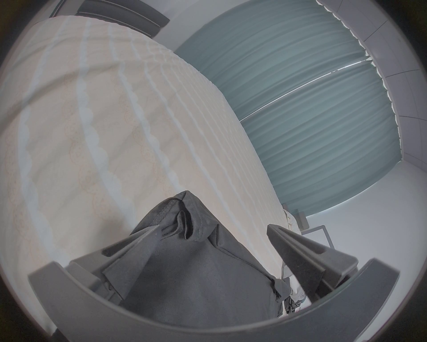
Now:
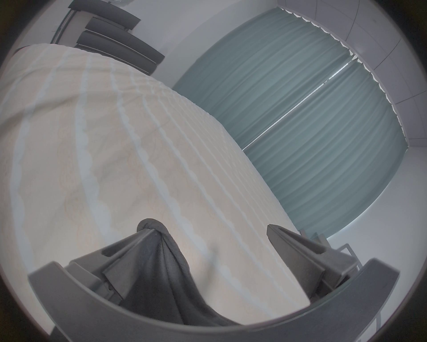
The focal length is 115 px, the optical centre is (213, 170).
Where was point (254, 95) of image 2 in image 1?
[258, 70]
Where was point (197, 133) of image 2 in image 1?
[201, 100]
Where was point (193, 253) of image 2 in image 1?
[201, 174]
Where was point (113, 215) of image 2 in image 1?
[158, 142]
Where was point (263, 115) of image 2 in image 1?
[264, 90]
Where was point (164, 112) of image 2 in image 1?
[177, 80]
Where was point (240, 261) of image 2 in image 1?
[228, 192]
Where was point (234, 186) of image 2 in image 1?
[227, 146]
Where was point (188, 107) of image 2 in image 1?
[193, 75]
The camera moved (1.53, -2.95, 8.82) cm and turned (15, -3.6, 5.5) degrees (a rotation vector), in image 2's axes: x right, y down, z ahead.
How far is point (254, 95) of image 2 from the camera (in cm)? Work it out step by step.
Same point in image 1: (258, 70)
Lens distortion: too large to triangulate
Depth ≈ 121.5 cm
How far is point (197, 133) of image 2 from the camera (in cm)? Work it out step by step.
Same point in image 1: (201, 100)
Lens distortion: too large to triangulate
Depth ≈ 35.7 cm
